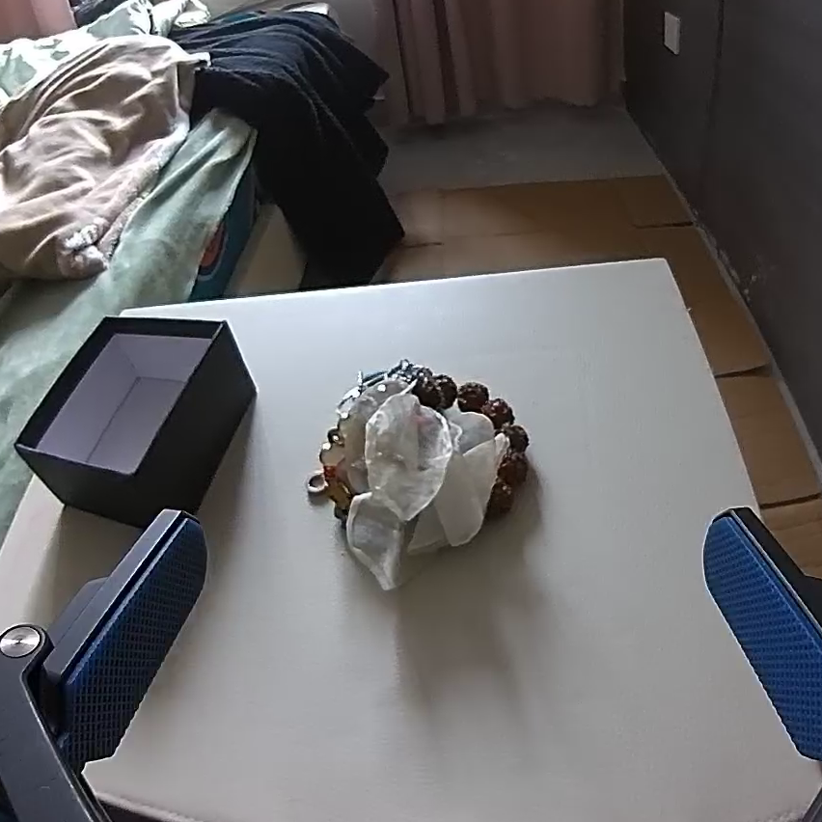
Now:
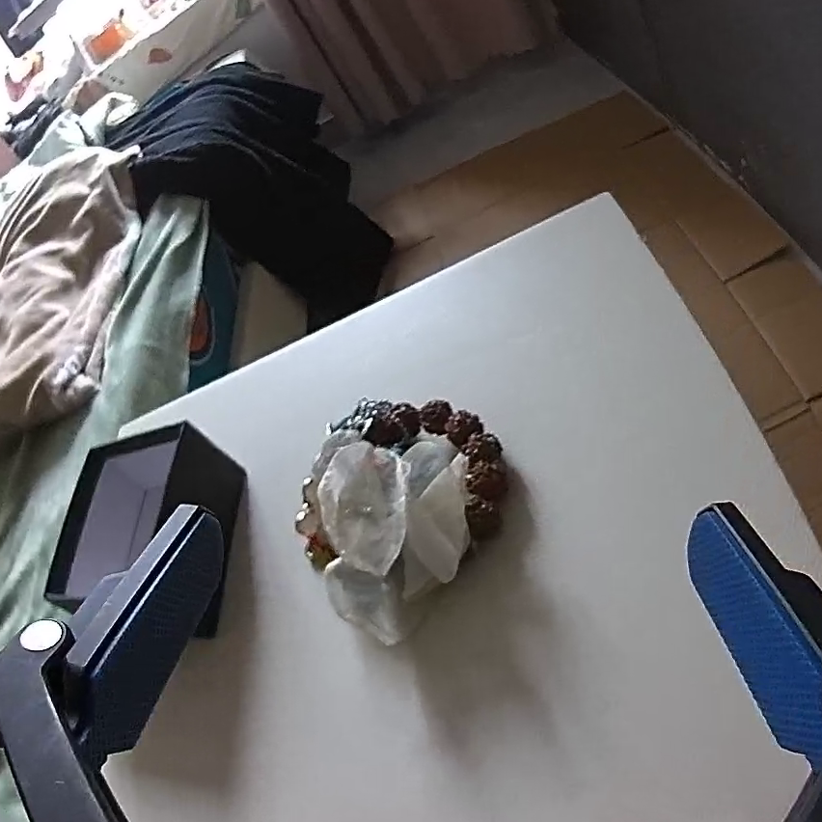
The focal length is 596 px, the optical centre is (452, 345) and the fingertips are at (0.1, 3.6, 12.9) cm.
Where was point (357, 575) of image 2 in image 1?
[382, 514]
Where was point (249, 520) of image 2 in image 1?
[249, 440]
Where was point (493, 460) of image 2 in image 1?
[520, 450]
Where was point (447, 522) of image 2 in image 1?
[481, 490]
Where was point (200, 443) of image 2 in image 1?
[230, 349]
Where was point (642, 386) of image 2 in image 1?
[658, 427]
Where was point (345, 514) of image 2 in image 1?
[379, 456]
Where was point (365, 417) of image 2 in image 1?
[404, 376]
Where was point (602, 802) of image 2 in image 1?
[558, 783]
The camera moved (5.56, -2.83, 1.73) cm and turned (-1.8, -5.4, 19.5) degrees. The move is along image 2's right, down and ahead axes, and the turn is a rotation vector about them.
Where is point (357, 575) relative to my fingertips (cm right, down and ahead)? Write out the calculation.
Same point in image 1: (382, 514)
Lens distortion: small
Corrected for the turn = (382, 514) rotated by (1.8, 5.4, -19.5) degrees = (494, 498)
Shift in x = 494 - 357 = 137 px
Pixels from centre = 494 - 452 = 42 px
Depth = (focal length * move right - pixels from centre * move ahead) / shift = (596 * 5.56 - 42 * 1.73) / 137 = (3313.76 - 72.66) / 137 = 3241.1 / 137 = 23.7 cm
Right of the camera: about -4.0 cm
Down from the camera: about 9.7 cm
Offset = (right, down, depth) - fingertips = (-4.0, 9.7, 23.7) - (0.1, 3.6, 12.9) = (-4.1, 6.1, 10.8) cm
Is that point where the fingertips would close? no
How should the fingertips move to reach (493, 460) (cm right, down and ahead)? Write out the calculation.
Same point in image 1: (520, 450)
Lens distortion: small
Corrected for the turn = (520, 450) rotated by (1.8, 5.4, -19.5) degrees = (605, 394)
Shift in x = 605 - 493 = 112 px
Pixels from centre = 605 - 452 = 153 px
Depth = (focal length * move right - pixels from centre * move ahead) / shift = (596 * 5.56 - 153 * 1.73) / 112 = (3313.76 - 264.69) / 112 = 3049.07 / 112 = 27.2 cm
Right of the camera = (x - centre x) * depth / focal length = (493 - 452) * 27.2 / 596 = 1.9 cm
Down from the camera = (y - centre y) * depth / focal length = (460 - 345) * 27.2 / 596 = 5.2 cm
Offset = (right, down, depth) - fingertips = (1.9, 5.2, 27.2) - (0.1, 3.6, 12.9) = (1.8, 1.6, 14.3) cm
Is that point where the fingertips would close? no
